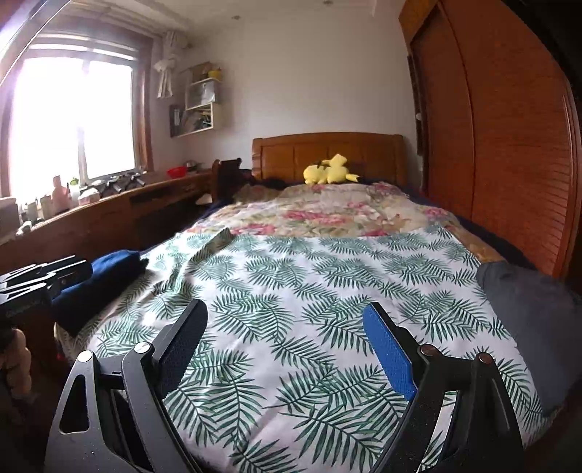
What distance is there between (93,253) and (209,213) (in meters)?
0.783

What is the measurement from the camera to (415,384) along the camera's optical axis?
0.055 meters

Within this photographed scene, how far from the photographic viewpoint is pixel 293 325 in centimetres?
40.0

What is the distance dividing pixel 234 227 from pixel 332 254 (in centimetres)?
52.9

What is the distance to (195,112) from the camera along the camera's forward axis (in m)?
1.888

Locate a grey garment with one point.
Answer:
(534, 320)

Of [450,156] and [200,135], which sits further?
[200,135]

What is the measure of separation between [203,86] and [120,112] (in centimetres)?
87.7

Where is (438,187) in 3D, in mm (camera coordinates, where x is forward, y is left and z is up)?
(1265, -1082, 374)

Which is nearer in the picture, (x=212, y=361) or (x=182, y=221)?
(x=212, y=361)

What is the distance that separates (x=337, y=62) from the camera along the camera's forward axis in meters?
1.609

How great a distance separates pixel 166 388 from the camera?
6.2 cm

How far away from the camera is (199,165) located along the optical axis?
2277 millimetres

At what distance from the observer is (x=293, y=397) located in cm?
24.7

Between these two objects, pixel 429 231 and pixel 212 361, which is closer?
pixel 212 361

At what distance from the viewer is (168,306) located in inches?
17.22

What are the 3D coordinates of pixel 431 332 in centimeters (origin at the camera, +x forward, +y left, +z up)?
(32.6, -27.4, -17.0)

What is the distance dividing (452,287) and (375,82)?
2064 millimetres
